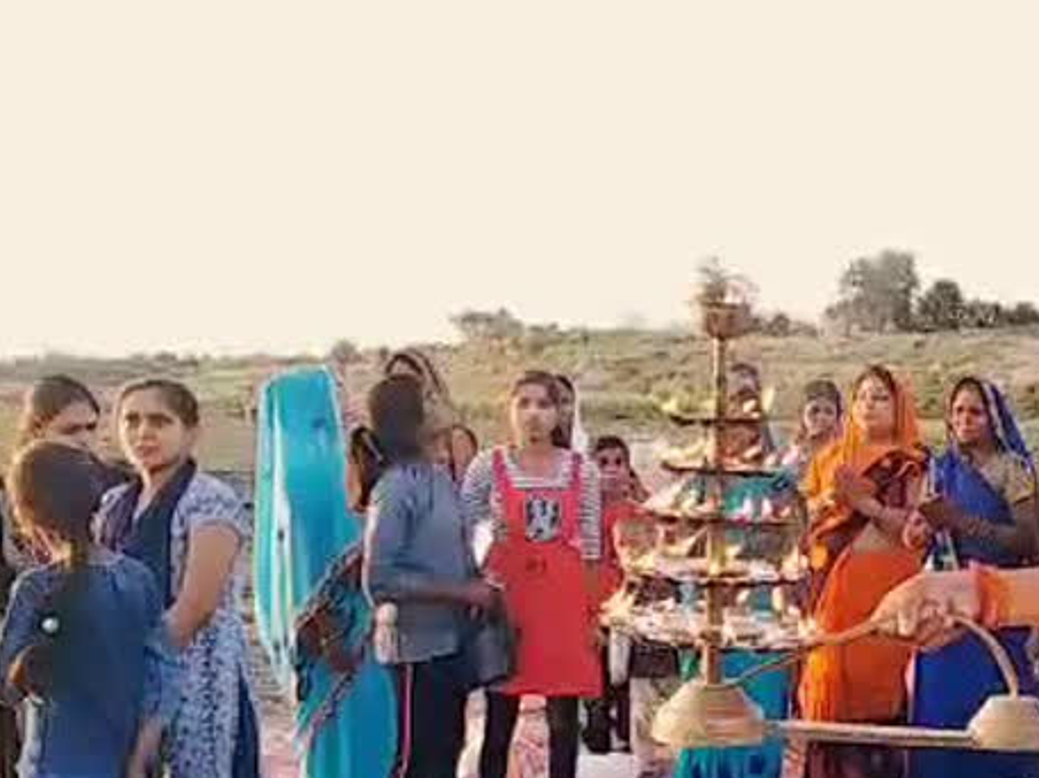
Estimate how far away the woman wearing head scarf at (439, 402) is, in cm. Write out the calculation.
Edge pixels: (392, 352), (467, 472)
True span ≈ 41.7 cm
Span in the image = √((467 − 392)² + (472 − 352)²) = 142 px
Focal length ≈ 1990 px
Depth = focal length × true span / span in the image = 1990 × 41.7 / 142 = 584.4 cm
